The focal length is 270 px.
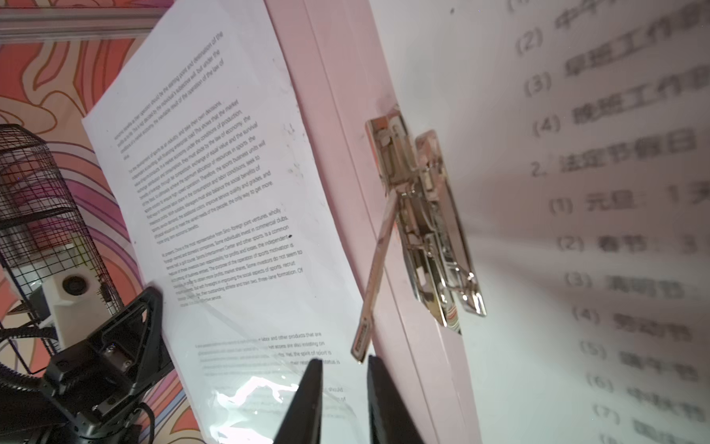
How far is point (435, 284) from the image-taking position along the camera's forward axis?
0.128 m

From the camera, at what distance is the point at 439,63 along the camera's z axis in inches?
3.54

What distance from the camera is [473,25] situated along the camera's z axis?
0.077 meters

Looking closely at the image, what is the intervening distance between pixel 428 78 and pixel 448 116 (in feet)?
0.049

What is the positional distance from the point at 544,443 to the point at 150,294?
0.295 m

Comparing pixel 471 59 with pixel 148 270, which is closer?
pixel 471 59

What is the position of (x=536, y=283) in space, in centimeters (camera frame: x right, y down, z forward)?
(5.7, 1.8, 8.8)

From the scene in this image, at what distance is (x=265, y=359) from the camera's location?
0.204 m

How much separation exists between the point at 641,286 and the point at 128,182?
310 mm

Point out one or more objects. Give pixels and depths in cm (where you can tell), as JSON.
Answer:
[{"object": "pink folder", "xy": [329, 66], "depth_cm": 13.6}, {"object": "clip lever", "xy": [376, 267]}]

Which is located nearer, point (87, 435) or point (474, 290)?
point (474, 290)

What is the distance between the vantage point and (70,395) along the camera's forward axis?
21.9 cm

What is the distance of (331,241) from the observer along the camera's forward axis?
0.160 meters

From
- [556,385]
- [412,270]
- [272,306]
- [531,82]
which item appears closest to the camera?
[531,82]

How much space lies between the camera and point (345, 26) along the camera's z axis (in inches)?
4.62

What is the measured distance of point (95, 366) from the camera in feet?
0.758

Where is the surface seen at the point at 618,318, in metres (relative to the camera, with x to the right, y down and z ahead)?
(0.068, 0.023, 0.073)
